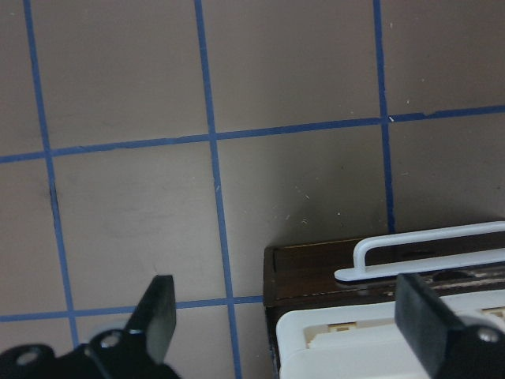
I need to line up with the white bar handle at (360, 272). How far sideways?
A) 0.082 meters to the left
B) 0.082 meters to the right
B
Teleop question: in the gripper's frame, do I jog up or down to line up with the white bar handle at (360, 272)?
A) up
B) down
B
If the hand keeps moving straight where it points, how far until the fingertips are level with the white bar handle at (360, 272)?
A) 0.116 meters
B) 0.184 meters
B
